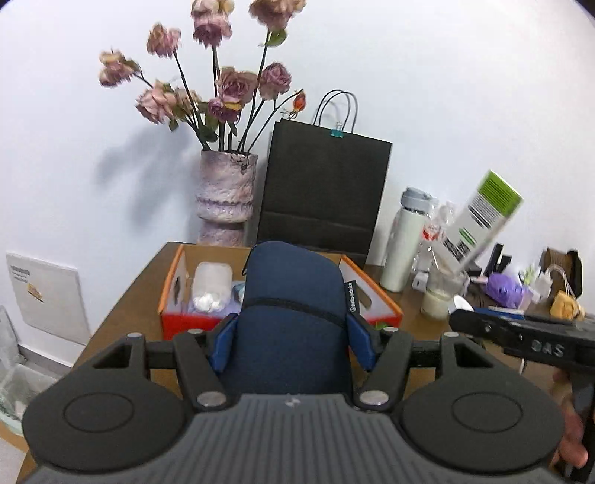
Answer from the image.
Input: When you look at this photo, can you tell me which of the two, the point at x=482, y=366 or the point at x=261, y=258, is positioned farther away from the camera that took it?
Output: the point at x=261, y=258
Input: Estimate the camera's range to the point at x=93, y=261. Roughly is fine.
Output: about 27 inches
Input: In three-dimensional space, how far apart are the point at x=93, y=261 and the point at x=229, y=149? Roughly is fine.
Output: about 22 inches
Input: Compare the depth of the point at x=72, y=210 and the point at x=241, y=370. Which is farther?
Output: the point at x=72, y=210
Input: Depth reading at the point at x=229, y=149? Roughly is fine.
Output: about 20 inches
